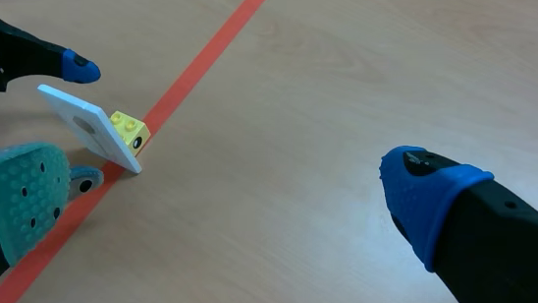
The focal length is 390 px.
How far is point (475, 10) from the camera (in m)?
0.404
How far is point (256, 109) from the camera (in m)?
0.359
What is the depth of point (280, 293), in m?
0.285
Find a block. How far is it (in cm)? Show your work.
Position in the image: (134, 132)
Opposite edges: (119, 111), (143, 145)
Span in pixels = sqrt((143 - 119)^2 + (145 - 111)^2) = 42 px
Real span ≈ 3.6 cm
Distance from the camera = focal length * real span / span in pixels = 390 * 3.6 / 42 = 33.4 cm
